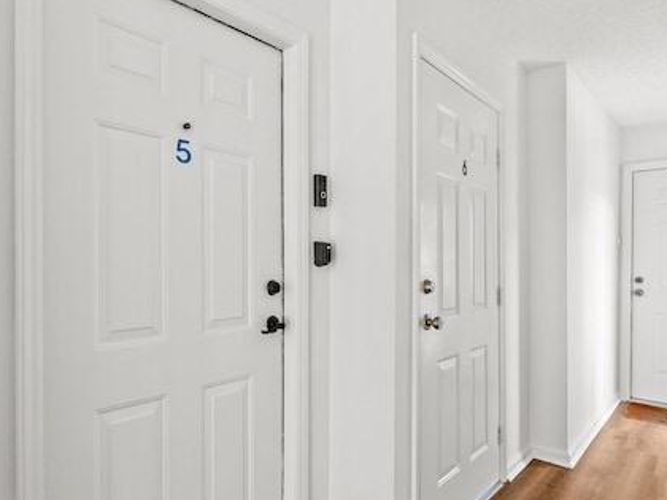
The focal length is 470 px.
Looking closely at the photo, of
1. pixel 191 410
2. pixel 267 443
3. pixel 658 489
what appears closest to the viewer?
pixel 191 410

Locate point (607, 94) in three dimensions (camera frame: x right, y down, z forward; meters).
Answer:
(1.86, -1.07, 3.49)

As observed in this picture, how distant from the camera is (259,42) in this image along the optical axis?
66.3 inches

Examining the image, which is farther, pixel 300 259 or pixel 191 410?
pixel 300 259

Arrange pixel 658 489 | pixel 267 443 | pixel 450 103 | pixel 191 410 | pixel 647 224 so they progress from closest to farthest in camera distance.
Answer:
pixel 191 410 < pixel 267 443 < pixel 450 103 < pixel 658 489 < pixel 647 224

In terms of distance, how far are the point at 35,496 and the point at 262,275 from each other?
92 centimetres

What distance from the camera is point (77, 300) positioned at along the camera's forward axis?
3.77 ft

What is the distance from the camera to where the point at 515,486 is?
258 cm

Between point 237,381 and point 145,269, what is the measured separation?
1.73 feet

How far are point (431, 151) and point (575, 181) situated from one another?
1.52 m

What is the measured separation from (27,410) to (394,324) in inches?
46.3

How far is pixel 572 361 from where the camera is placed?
295 centimetres

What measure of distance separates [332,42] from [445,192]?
79 cm

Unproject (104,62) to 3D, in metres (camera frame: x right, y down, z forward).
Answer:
(-0.63, -0.51, 1.23)

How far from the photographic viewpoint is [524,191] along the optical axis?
3.00m

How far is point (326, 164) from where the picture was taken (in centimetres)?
189

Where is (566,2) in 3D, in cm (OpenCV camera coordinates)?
(103, -111, 227)

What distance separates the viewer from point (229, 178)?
1557mm

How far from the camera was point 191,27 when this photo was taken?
1.45 meters

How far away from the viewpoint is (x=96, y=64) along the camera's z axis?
121 centimetres

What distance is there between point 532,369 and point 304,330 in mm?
1867

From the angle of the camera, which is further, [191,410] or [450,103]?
[450,103]

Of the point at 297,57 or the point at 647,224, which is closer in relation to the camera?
the point at 297,57
